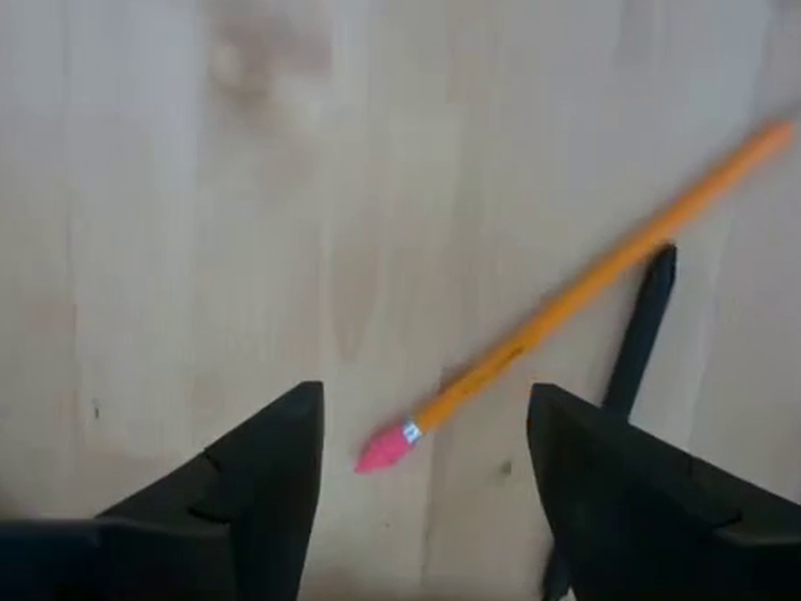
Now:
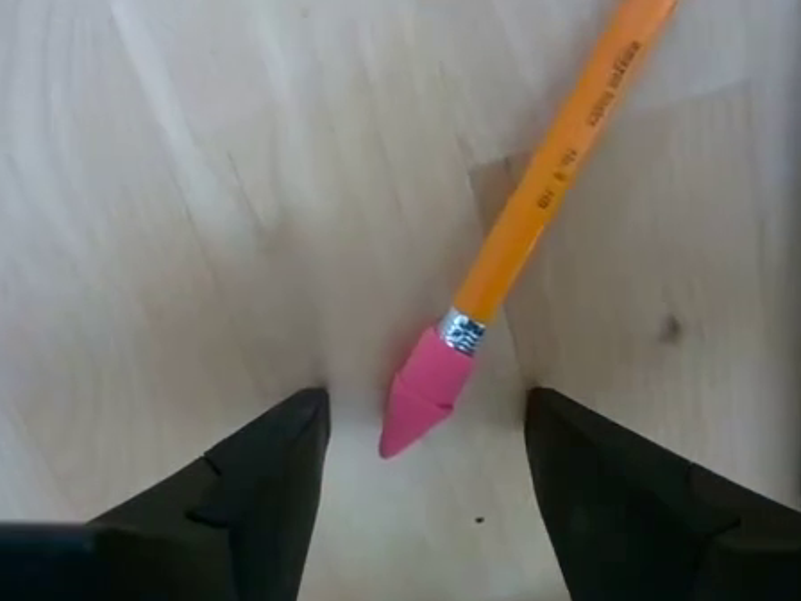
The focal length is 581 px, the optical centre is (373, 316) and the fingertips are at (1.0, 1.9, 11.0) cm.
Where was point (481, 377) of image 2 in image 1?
[414, 456]
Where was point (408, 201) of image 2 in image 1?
[411, 368]
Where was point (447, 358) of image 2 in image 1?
[401, 440]
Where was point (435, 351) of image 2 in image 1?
[397, 437]
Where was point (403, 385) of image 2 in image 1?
[377, 445]
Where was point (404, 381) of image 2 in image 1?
[379, 444]
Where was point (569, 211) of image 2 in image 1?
[475, 401]
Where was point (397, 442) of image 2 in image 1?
[364, 468]
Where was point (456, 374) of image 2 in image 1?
[402, 448]
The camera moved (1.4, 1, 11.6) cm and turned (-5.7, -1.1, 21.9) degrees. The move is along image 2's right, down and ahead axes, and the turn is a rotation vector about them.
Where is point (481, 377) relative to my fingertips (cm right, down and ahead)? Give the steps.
In image 1: (414, 456)
Lens distortion: small
Without the rotation = (414, 456) rotated by (5.7, 1.1, -21.9) degrees = (462, 371)
Shift in x = 462 - 481 = -19 px
Pixels from centre = 462 - 373 = 89 px
Depth = (focal length × move right - pixels from centre × move ahead) / shift = (581 × 1.4 - 89 × 11.6) / (-19) = (813.4 - 1032.4) / (-19) = -219 / (-19) = 11.5 cm
Right of the camera = (x - centre x) × depth / focal length = (481 - 373) × 11.5 / 581 = 2.1 cm
Down from the camera = (y - centre y) × depth / focal length = (377 - 316) × 11.5 / 581 = 1.2 cm
From the fingertips = (right, down, depth) - fingertips = (2.1, 1.2, 11.5) - (1.0, 1.9, 11.0) = (1.1, -0.7, 0.5) cm
Between the fingers? maybe
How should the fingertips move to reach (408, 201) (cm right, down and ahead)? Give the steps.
In image 1: (411, 368)
Lens distortion: small
Without the rotation = (411, 368) rotated by (5.7, 1.1, -21.9) degrees = (428, 291)
Shift in y = 291 - 201 = 90 px
Pixels from centre = 291 - 316 = -25 px
Depth = (focal length × move down - pixels from centre × move ahead) / shift = (581 × 1 - (-25) × 11.6) / 90 = (581 - (-290)) / 90 = 871 / 90 = 9.7 cm
Right of the camera = (x - centre x) × depth / focal length = (408 - 373) × 9.7 / 581 = 0.6 cm
Down from the camera = (y - centre y) × depth / focal length = (201 - 316) × 9.7 / 581 = -1.9 cm
From the fingertips = (right, down, depth) - fingertips = (0.6, -1.9, 9.7) - (1.0, 1.9, 11.0) = (-0.4, -3.8, -1.3) cm
Between the fingers? no
